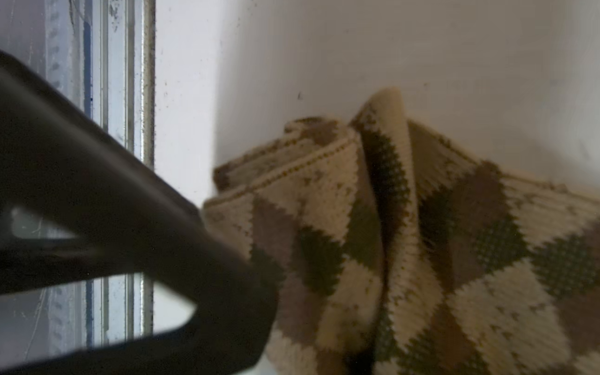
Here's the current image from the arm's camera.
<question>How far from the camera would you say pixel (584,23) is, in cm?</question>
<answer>I'd say 7.3 cm.</answer>
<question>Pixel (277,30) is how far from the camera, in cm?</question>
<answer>It's about 13.2 cm away.</answer>
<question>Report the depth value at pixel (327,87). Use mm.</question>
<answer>Depth: 118 mm.</answer>
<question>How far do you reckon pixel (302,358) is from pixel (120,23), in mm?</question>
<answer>Estimated: 211 mm.</answer>
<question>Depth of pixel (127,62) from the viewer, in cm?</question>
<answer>19.7 cm from the camera.</answer>
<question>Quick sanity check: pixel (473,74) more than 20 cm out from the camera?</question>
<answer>no</answer>
